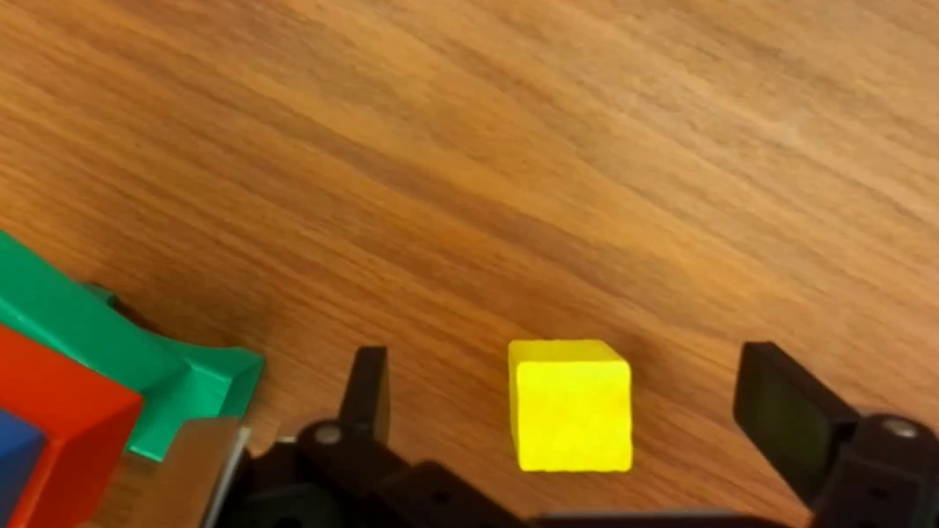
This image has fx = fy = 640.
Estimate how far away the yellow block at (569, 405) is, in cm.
16.3
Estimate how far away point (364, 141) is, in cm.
19.0
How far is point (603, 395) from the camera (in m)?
0.167
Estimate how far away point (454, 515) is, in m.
0.085
